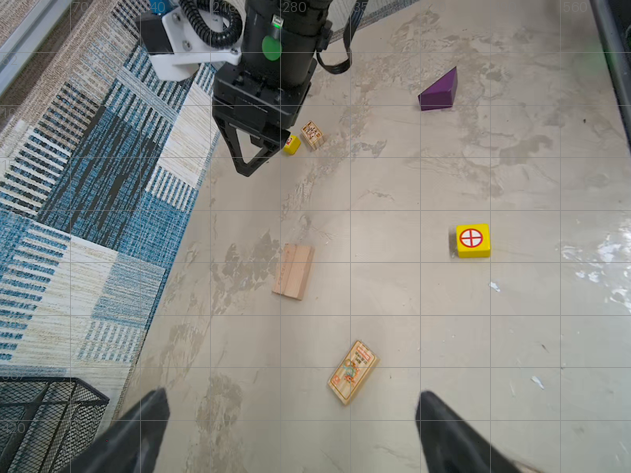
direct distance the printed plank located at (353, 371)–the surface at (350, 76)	49.5 centimeters
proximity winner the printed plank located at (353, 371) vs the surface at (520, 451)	the surface at (520, 451)
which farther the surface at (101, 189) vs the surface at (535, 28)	the surface at (101, 189)
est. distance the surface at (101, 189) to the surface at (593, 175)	74.6 centimeters
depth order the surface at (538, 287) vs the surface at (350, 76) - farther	the surface at (350, 76)
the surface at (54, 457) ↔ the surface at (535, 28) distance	96.8 centimeters
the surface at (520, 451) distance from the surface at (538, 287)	13.2 centimeters
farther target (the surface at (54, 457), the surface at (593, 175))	the surface at (54, 457)
